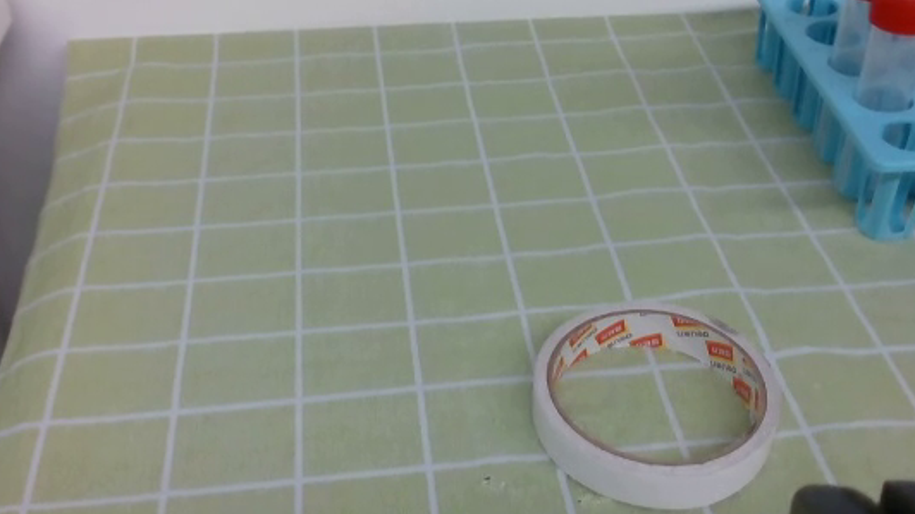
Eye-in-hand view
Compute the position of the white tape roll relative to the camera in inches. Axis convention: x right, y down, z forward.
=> (2.3, 2.7, 15.4)
